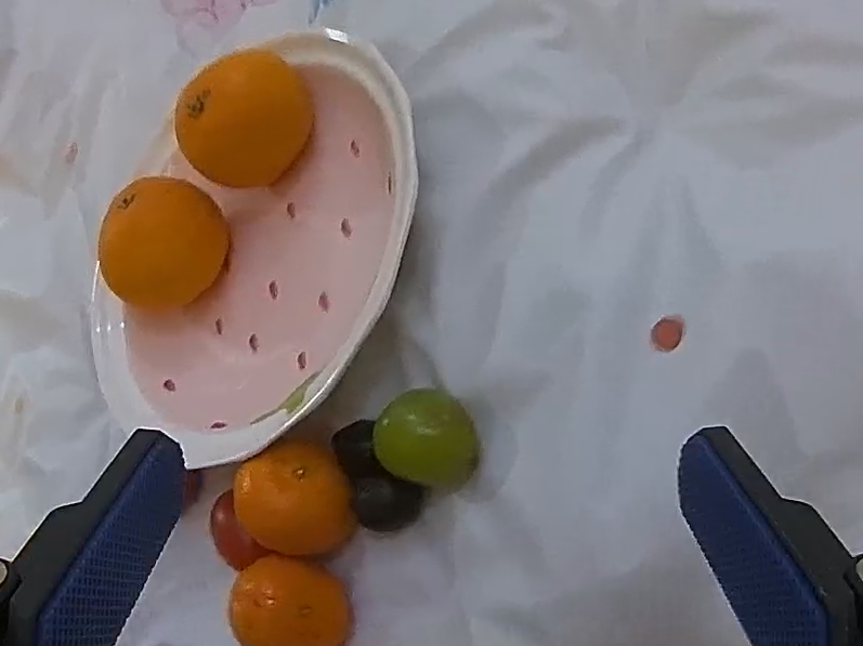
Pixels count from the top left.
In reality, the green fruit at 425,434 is 3.3 cm wide.
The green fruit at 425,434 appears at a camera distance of 19.9 cm.
